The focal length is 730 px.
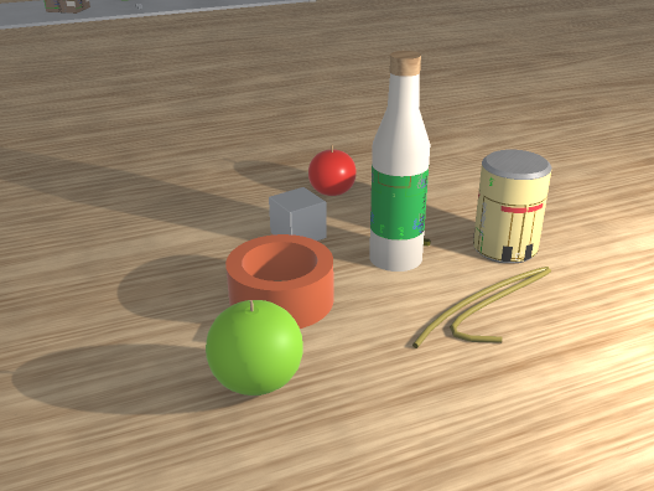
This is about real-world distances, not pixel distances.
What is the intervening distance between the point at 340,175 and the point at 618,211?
0.357 metres

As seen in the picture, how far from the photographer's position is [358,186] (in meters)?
0.993

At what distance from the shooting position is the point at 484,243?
816mm

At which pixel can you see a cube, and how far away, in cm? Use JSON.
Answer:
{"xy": [299, 215], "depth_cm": 83.2}

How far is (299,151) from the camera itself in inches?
43.25

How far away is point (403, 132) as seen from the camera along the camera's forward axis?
73.1 cm

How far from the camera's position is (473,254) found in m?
0.835

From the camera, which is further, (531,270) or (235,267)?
(531,270)

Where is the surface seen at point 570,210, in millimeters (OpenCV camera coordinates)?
(310, -45, 929)

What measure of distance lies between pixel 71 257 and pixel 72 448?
12.18 inches

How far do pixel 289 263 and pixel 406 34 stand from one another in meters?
1.072

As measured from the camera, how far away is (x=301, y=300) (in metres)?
0.699

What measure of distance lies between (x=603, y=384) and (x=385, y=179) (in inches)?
11.37

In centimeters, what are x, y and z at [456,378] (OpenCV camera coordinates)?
(11.6, 11.9, 64.9)

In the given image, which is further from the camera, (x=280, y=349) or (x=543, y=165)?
(x=543, y=165)

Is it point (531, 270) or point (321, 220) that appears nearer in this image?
point (531, 270)

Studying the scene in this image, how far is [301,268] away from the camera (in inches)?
30.57

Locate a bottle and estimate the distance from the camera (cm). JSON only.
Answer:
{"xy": [400, 171], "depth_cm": 74.4}

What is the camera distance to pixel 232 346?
0.590m
